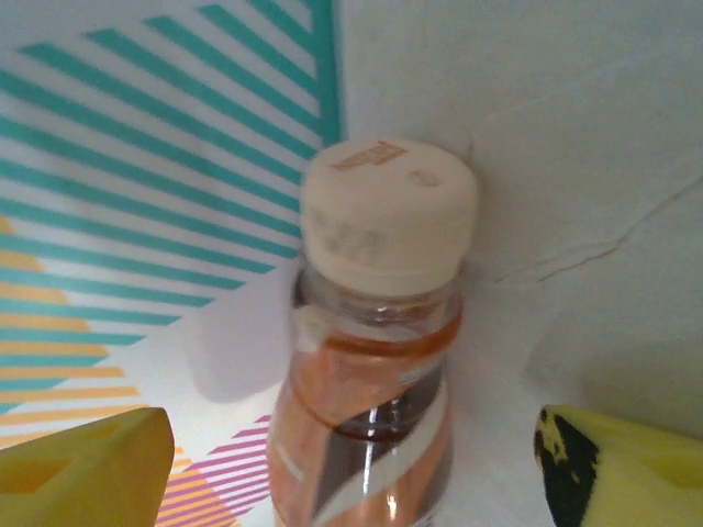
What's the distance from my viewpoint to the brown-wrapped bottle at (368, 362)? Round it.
0.09 m.
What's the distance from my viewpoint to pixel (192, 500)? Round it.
0.21 m.
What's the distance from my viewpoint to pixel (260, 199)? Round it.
0.14 m.
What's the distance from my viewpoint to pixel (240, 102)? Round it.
0.12 m.
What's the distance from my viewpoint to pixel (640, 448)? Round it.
0.07 m.
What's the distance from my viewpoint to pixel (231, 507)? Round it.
0.24 m.
